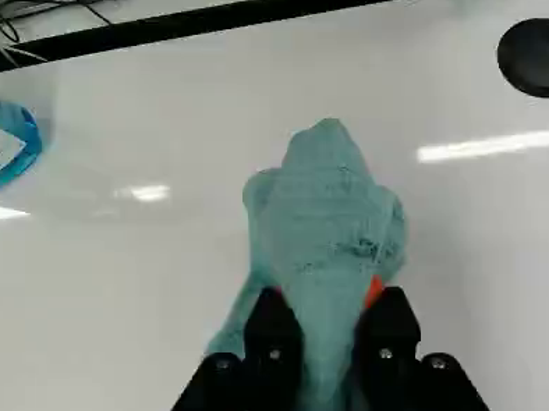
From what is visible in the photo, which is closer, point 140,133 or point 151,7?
point 140,133

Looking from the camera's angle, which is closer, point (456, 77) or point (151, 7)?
point (456, 77)

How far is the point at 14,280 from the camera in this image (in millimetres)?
358

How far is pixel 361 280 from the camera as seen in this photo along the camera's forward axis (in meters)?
0.13

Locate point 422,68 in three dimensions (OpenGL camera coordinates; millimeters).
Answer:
(151, 140, -325)

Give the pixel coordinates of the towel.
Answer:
(323, 216)

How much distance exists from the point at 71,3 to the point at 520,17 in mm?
486

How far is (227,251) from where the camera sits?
0.32m

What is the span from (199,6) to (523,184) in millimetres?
385

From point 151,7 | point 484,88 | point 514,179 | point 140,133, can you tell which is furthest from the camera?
point 151,7

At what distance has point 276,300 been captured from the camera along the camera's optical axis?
0.14 metres

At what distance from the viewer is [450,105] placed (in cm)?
31.0

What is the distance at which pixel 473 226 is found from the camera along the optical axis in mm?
280

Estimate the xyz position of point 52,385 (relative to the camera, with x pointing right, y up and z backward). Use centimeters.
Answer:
(-19.9, -16.3, -32.5)

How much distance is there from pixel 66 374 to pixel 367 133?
35.8 centimetres

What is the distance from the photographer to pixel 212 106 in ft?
1.18

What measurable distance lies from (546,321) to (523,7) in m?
0.32

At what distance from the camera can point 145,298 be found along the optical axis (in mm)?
327

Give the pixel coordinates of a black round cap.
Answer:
(544, 57)
